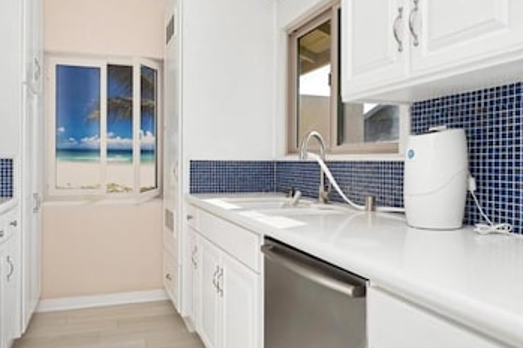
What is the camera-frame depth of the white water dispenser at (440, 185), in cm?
134.5
